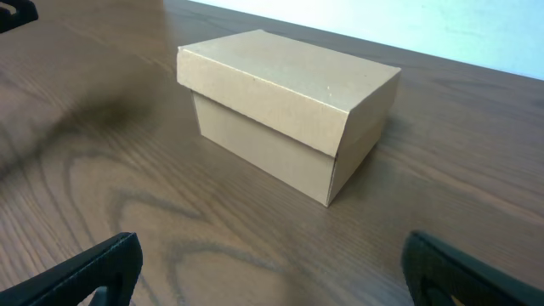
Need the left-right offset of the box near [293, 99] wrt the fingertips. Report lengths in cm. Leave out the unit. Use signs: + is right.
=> 1.9
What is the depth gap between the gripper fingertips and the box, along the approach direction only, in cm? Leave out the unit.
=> 14.9
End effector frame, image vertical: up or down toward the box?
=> up
